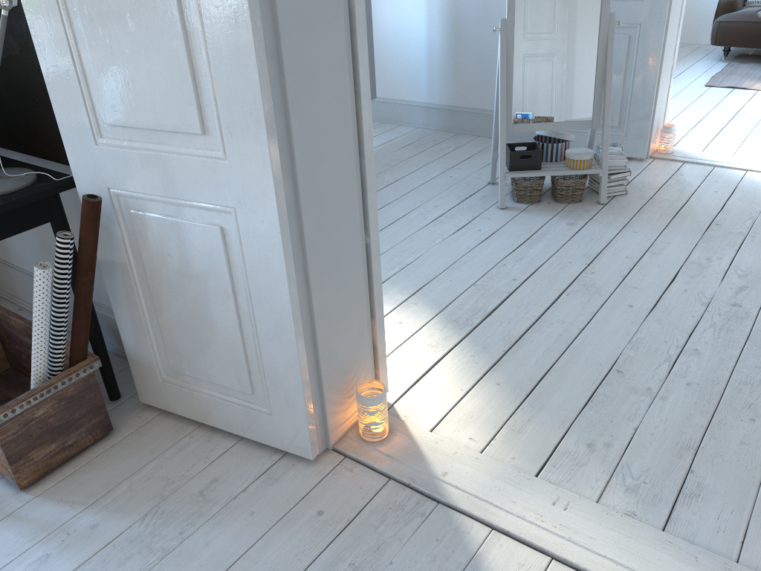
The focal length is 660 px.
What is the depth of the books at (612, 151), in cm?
347.4
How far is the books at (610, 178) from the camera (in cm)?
354.2
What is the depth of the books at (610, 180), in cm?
354.5
